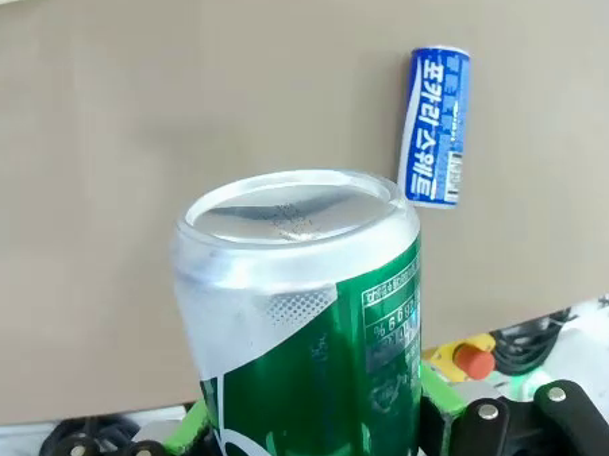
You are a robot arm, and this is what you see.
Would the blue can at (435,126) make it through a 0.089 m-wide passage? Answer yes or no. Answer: Yes
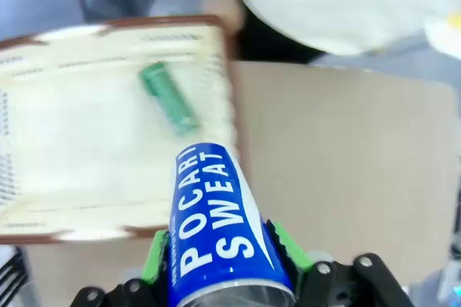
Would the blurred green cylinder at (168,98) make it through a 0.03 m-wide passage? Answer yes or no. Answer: No
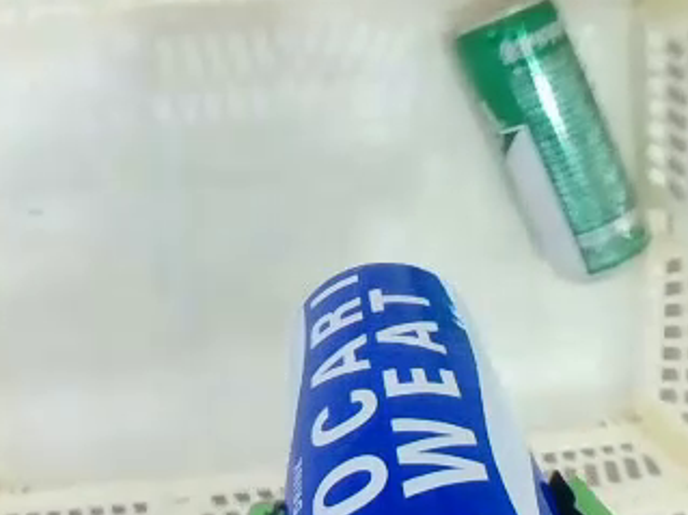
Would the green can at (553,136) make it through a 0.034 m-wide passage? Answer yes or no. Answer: No
